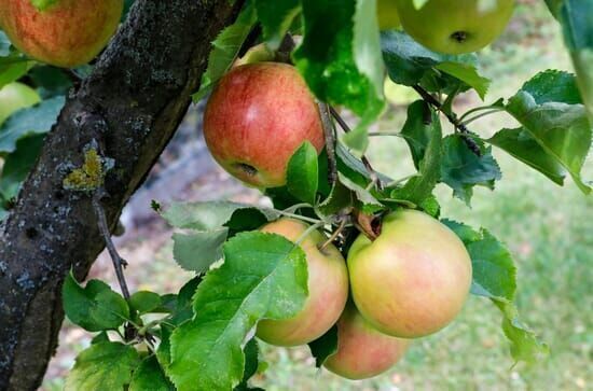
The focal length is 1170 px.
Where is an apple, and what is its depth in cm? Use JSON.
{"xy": [410, 275], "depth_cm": 64.5}
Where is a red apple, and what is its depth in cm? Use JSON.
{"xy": [318, 289], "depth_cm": 64.8}
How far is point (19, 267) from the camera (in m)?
0.814
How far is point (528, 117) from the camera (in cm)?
71.0
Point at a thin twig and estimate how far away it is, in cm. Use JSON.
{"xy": [109, 242], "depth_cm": 77.4}
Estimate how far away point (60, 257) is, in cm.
81.5
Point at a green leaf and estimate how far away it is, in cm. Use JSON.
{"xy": [499, 288], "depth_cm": 71.8}
